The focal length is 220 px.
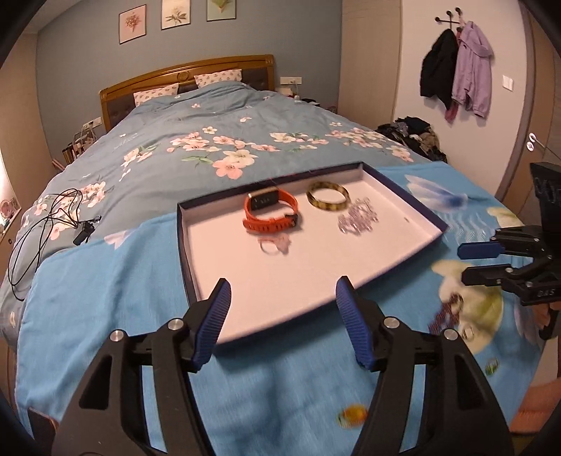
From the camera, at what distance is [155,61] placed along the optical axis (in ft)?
4.358

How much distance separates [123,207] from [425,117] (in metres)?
1.996

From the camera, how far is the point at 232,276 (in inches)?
8.07

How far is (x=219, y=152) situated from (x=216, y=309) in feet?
1.747

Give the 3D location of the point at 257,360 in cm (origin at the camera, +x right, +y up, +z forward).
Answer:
(-2.0, -10.4, 14.4)

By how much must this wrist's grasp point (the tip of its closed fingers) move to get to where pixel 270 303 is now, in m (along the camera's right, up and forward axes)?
(-0.011, -0.034, 0.053)

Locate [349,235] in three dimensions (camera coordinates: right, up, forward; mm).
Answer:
(79, -11, 249)

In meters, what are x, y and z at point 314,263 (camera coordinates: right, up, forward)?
(0.032, -0.039, 0.218)

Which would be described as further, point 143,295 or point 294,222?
point 294,222

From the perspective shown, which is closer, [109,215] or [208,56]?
[109,215]

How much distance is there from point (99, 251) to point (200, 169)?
0.312m

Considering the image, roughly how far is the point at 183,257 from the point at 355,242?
18.5 centimetres

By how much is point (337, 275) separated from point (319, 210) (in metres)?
0.103

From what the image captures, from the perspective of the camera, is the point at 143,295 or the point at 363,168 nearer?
the point at 143,295

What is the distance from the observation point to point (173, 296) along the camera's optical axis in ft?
0.597

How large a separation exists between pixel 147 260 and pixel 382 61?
2328mm

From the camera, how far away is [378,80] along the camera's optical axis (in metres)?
1.623

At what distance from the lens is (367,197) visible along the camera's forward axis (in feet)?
1.024

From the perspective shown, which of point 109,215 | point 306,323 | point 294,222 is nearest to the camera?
point 306,323

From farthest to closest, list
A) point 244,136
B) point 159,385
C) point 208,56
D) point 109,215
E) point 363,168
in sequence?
point 208,56 → point 244,136 → point 109,215 → point 363,168 → point 159,385

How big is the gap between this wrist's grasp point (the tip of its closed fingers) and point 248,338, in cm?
5.3

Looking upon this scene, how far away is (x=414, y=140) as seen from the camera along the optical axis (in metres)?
1.302

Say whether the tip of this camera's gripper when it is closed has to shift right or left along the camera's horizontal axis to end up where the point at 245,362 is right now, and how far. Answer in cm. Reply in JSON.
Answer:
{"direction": "left", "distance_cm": 2.9}

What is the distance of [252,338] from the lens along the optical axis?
0.143m

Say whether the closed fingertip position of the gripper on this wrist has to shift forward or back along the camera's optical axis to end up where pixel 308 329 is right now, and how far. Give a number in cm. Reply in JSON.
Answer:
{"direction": "forward", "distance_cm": 3.4}

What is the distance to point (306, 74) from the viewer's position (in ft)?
6.511

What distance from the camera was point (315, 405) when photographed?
0.377 ft
